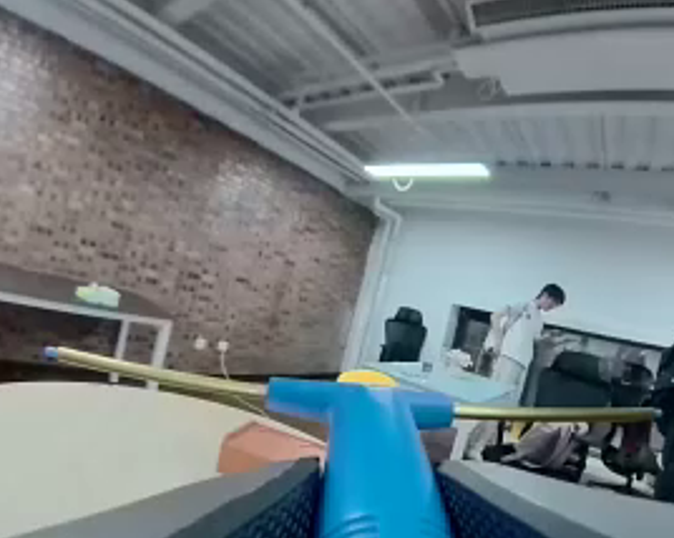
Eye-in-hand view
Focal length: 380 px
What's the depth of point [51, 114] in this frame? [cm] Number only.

232.5

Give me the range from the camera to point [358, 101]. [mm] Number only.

3381

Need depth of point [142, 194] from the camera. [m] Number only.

2.967

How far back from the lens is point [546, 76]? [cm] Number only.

191.4

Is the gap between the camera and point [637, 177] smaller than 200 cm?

No

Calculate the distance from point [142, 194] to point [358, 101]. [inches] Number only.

81.7

